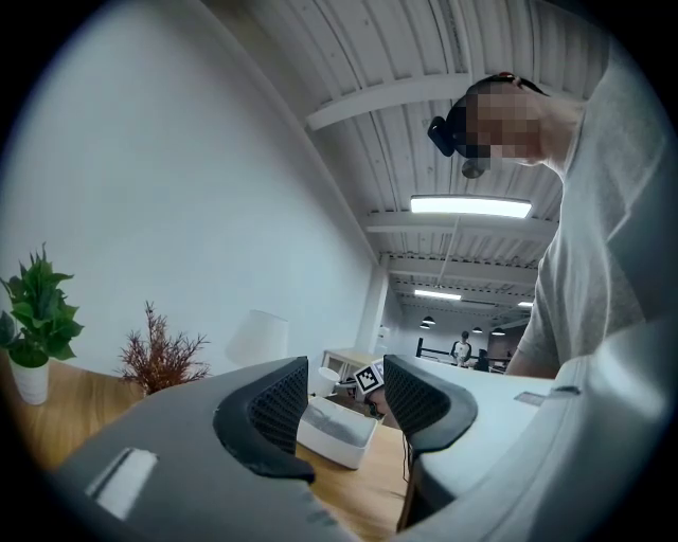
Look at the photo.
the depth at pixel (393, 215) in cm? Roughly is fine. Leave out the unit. 230
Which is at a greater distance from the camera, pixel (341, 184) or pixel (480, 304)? pixel (480, 304)
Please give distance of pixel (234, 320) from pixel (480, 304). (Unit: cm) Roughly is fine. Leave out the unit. 541
